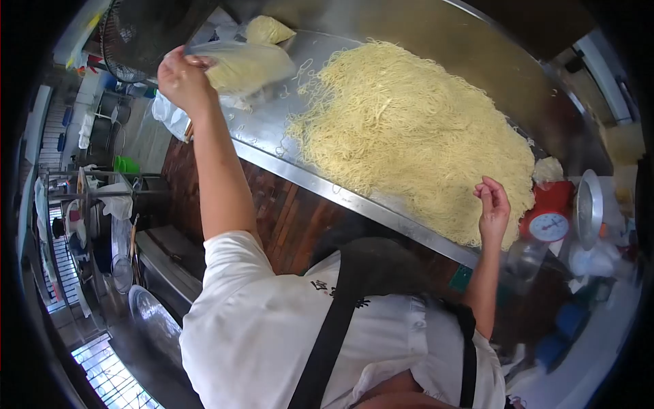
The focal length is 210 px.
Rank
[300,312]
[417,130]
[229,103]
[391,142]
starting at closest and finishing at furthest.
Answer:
[300,312] < [417,130] < [391,142] < [229,103]

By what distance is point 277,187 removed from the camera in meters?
1.588

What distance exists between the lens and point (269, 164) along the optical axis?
0.704 m

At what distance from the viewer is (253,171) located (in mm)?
1576

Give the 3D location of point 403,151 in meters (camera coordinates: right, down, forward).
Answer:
(0.216, -0.167, 0.593)

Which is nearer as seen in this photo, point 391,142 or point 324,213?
point 391,142

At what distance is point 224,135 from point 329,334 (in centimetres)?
29.8

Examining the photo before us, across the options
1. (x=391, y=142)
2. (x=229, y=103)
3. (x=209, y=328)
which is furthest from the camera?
(x=229, y=103)

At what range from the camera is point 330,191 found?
667 millimetres

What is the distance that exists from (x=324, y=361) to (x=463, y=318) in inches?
9.24

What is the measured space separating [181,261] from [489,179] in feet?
5.031

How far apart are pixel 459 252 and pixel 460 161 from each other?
0.319 meters

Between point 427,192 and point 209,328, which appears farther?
point 427,192

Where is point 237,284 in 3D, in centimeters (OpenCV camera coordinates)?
(-10.3, 8.5, 20.3)

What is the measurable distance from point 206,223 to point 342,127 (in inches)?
18.53

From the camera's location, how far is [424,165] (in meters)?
0.585

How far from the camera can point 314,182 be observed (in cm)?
68.1

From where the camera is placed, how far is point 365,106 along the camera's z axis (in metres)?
0.558

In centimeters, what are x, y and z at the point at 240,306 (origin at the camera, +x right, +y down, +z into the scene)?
(-9.1, 9.9, 17.8)

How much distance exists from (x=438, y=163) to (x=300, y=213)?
1.154 meters

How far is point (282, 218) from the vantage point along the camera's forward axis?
1.577m

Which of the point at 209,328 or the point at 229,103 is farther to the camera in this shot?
the point at 229,103

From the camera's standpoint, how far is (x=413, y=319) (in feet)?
0.732
